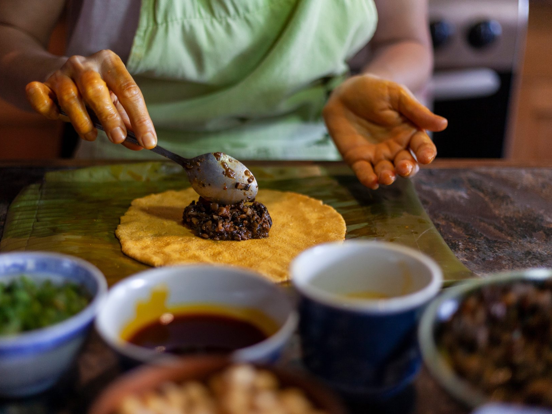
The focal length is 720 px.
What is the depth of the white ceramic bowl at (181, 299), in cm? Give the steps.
Endpoints: (96, 317), (297, 314)
Real span ≈ 11.3 cm
Apparent span = √((297 - 96)² + (317 - 314)²) = 201 px
Distance from the camera = focal length × real span / apparent span = 720 × 11.3 / 201 = 40.5 cm
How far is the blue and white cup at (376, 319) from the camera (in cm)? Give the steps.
Endpoints: (366, 240), (366, 398)
Real span ≈ 8.4 cm
Apparent span = 398 - 240 = 158 px
Distance from the camera = focal length × real span / apparent span = 720 × 8.4 / 158 = 38.3 cm
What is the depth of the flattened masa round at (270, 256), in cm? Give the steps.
Endpoints: (124, 214), (344, 239)
Real span ≈ 17.5 cm
Apparent span = √((344 - 124)² + (239 - 214)²) = 221 px
Distance from the camera = focal length × real span / apparent span = 720 × 17.5 / 221 = 57.0 cm
